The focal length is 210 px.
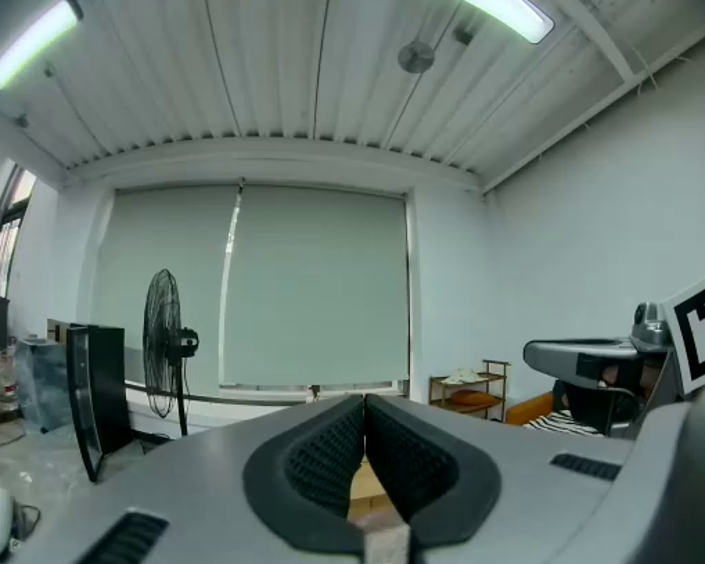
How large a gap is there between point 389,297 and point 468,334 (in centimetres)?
95.2

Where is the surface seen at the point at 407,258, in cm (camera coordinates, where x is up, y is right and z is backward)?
(26.7, 61.5, -228.8)

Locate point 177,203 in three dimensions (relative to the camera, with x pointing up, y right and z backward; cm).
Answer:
(88.8, -193.4, -190.1)

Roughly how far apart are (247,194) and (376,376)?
2.336 meters

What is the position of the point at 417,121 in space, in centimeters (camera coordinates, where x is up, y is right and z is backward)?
(159.4, 61.9, -174.0)

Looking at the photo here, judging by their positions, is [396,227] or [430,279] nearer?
[430,279]

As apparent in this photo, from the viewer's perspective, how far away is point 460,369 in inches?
71.59

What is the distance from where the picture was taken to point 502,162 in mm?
2008

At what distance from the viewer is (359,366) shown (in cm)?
196.9

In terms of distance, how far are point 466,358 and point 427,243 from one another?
51.04 inches

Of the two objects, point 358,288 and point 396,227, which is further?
point 396,227

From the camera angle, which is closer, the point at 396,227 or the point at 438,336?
the point at 438,336

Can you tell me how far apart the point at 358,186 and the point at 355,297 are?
1.284 meters

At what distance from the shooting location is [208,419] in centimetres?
142.4

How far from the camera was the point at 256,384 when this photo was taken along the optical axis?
175.3cm

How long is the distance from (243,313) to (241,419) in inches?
37.06

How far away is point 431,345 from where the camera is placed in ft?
6.268

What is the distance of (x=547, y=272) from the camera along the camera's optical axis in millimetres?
1632

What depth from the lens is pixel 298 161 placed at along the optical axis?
199.4 centimetres

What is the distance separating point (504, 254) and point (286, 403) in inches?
117.13

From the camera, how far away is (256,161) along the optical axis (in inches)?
75.74
